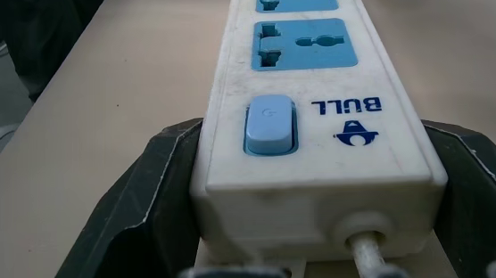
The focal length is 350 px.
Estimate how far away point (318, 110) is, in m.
0.086
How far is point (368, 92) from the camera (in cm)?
9.0
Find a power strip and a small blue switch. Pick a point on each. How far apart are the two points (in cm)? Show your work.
Power strip: pixel (316, 158), depth ≈ 7.4 cm
Small blue switch: pixel (270, 113), depth ≈ 8.0 cm
Gap across the image ≈ 1.3 cm
Depth gap = 8.0 - 7.4 = 0.6 cm
Total distance = √(gap across the image² + depth gap²) = √(1.3² + 0.6²) = 1.4 cm
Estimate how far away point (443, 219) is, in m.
0.076
